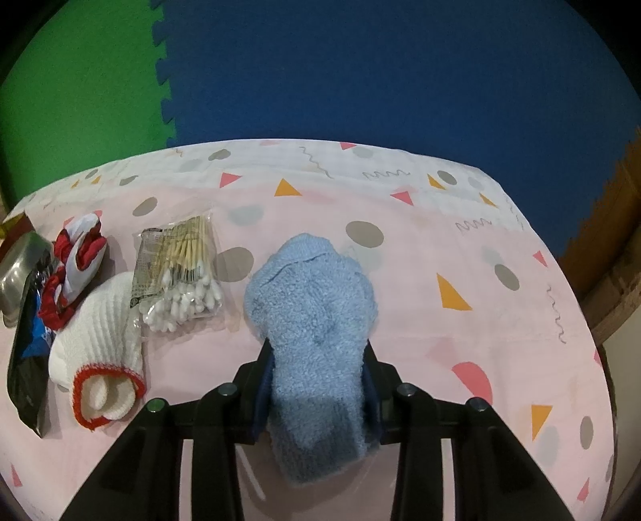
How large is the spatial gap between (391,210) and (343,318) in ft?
0.507

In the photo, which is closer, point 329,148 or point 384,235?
point 384,235

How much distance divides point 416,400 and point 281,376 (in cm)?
5.2

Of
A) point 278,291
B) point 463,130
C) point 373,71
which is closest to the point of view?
point 278,291

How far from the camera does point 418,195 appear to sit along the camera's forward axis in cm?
24.8

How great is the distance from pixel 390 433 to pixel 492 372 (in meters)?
0.108

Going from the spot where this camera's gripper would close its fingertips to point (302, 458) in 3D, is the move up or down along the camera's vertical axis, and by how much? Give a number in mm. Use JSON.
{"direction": "down", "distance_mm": 32}

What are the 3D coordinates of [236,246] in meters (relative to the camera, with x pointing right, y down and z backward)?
(-0.060, -0.023, -0.175)

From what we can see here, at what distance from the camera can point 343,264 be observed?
0.389ft

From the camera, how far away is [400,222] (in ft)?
0.687

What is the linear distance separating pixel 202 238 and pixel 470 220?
0.263 meters

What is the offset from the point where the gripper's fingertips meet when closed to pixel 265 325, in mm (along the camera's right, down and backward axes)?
(-25, -14, 17)

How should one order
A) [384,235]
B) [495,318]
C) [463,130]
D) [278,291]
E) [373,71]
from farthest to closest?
[463,130], [373,71], [384,235], [495,318], [278,291]

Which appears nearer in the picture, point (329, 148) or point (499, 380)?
point (499, 380)

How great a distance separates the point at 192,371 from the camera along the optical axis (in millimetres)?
114

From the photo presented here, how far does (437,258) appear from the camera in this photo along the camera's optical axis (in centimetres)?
18.3

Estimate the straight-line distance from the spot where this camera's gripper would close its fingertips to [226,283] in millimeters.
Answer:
72

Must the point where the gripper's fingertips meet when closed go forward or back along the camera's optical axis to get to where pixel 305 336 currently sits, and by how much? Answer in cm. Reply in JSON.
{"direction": "back", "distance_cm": 3.0}

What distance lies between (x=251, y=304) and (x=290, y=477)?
0.083m

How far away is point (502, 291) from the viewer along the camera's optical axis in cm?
16.7

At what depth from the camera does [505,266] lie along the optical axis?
18.8cm

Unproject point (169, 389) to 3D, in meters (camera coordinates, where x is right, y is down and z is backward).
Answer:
(-0.079, 0.060, -0.105)

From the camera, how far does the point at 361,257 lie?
0.176 m

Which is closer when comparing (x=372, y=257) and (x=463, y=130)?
(x=372, y=257)

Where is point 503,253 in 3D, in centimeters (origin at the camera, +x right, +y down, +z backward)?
(19.3, -2.5, -20.1)

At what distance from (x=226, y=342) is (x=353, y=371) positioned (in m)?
0.075

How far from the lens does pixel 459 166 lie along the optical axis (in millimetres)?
325
